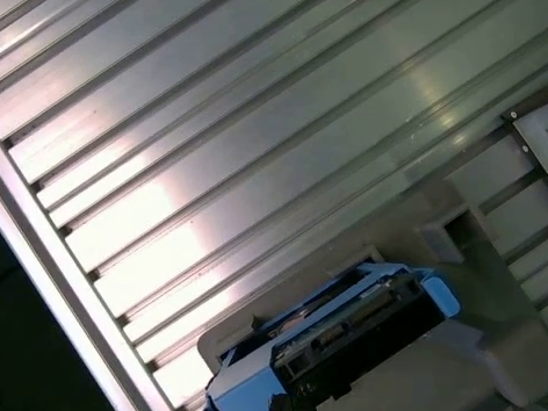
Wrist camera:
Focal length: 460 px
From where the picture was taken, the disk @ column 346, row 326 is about 18.0 cm away.
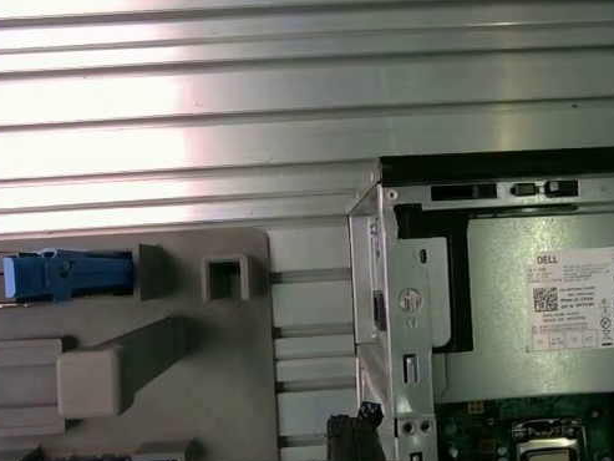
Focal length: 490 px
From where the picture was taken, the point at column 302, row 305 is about 36.0 cm away.
